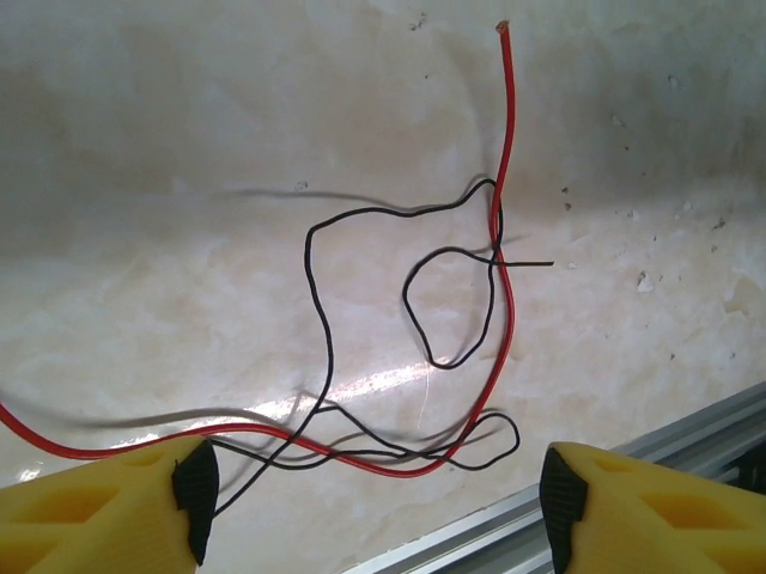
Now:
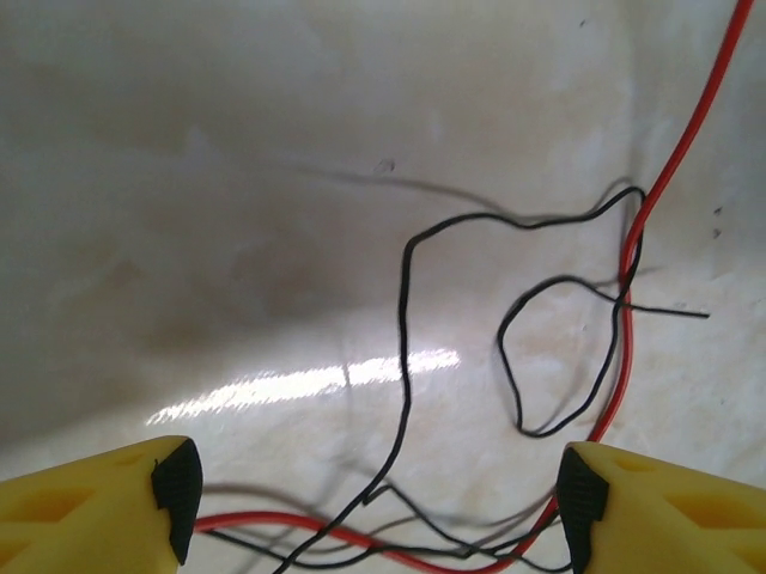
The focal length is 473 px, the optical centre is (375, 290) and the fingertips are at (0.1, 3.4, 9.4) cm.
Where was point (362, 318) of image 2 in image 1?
[300, 288]
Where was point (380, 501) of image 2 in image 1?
[332, 420]
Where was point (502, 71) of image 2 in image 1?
[373, 114]
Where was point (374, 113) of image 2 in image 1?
[288, 152]
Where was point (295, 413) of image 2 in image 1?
[261, 357]
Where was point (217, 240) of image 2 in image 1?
[197, 244]
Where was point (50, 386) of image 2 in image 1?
[103, 345]
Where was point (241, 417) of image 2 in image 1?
[224, 362]
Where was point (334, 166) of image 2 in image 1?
[267, 189]
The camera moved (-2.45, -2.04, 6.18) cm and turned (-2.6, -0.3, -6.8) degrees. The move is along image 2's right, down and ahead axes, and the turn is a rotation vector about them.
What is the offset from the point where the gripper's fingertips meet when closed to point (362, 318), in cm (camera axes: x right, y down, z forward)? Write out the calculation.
Same point in image 1: (300, 288)
Lens distortion: small
Without the rotation = (300, 288) rotated by (2.6, 0.3, 6.8) degrees = (304, 258)
Parallax in y = 258 − 318 = -60 px
Pixels from centre = 258 − 290 = -32 px
Depth = (focal length × move down − pixels from centre × move ahead) / parallax = (473 × (-2.04) − (-32) × 6.18) / (-60) = (-964.92 − (-197.76)) / (-60) = -767.16 / (-60) = 12.8 cm
Right of the camera = (x − centre x) × depth / focal length = (362 − 375) × 12.8 / 473 = -0.4 cm
Down from the camera = (y − centre y) × depth / focal length = (318 − 290) × 12.8 / 473 = 0.8 cm
Offset = (right, down, depth) − fingertips = (-0.4, 0.8, 12.8) − (0.1, 3.4, 9.4) = (-0.5, -2.6, 3.4) cm
Between the fingers? no
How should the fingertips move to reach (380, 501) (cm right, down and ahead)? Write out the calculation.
Same point in image 1: (332, 420)
Lens distortion: small
Without the rotation = (332, 420) rotated by (2.6, 0.3, 6.8) degrees = (321, 391)
Parallax in y = 391 − 501 = -110 px
Pixels from centre = 391 − 290 = 101 px
Depth = (focal length × move down − pixels from centre × move ahead) / parallax = (473 × (-2.04) − 101 × 6.18) / (-110) = (-964.92 − 624.18) / (-110) = -1589.1 / (-110) = 14.4 cm
Right of the camera = (x − centre x) × depth / focal length = (380 − 375) × 14.4 / 473 = 0.2 cm
Down from the camera = (y − centre y) × depth / focal length = (501 − 290) × 14.4 / 473 = 6.4 cm
Offset = (right, down, depth) − fingertips = (0.2, 6.4, 14.4) − (0.1, 3.4, 9.4) = (0.1, 3.0, 5.0) cm
Between the fingers? no
